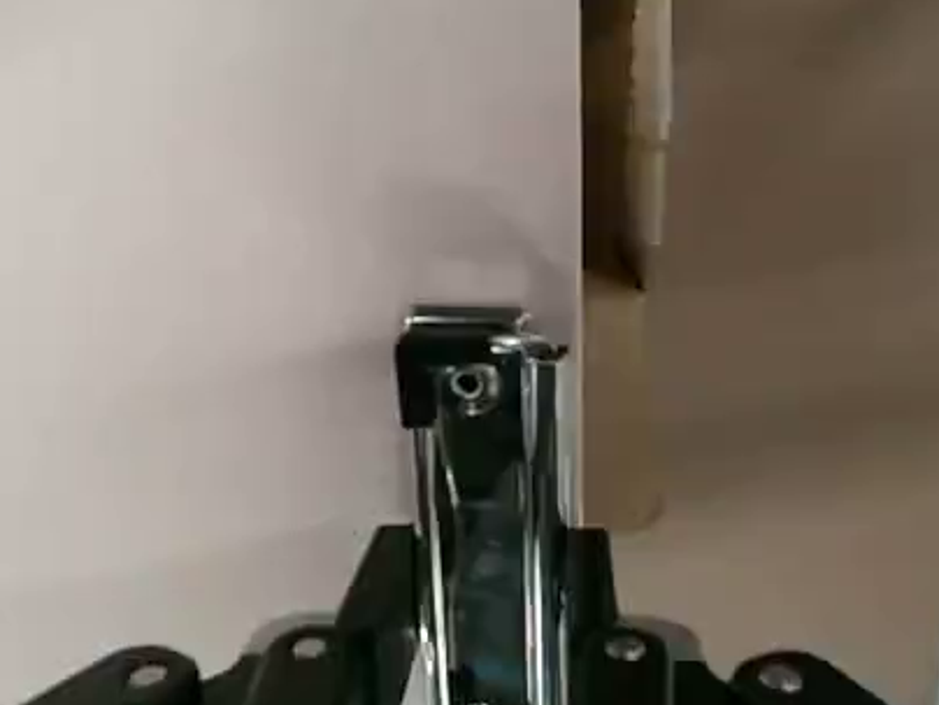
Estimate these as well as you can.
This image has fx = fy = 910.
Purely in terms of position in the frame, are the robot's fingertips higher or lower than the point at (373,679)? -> Higher
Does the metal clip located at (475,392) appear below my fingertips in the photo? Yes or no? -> No
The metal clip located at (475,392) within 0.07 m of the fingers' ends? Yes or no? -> Yes
